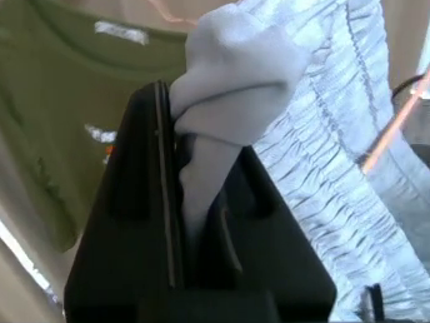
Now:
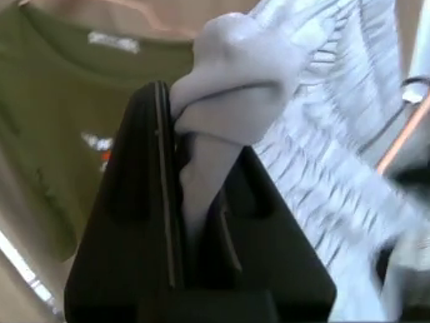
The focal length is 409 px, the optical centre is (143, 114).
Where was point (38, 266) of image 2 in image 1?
[38, 255]
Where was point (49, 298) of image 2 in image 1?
[48, 287]
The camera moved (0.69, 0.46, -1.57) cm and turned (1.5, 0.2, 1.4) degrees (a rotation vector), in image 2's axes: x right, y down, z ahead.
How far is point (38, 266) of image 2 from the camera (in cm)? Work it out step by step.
Match in image 1: (38, 255)
Lens distortion: small
Without the rotation = (38, 255) rotated by (-1.5, -0.2, -1.4) degrees = (39, 270)
Shift in y = 270 - 266 = 4 px, too small to triangulate
Depth ≈ 90.6 cm
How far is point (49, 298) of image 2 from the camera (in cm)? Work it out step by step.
Match in image 1: (48, 287)
Lens distortion: small
Without the rotation = (48, 287) rotated by (-1.5, -0.2, -1.4) degrees = (50, 302)
Shift in y = 302 - 298 = 4 px, too small to triangulate
Depth ≈ 96.5 cm
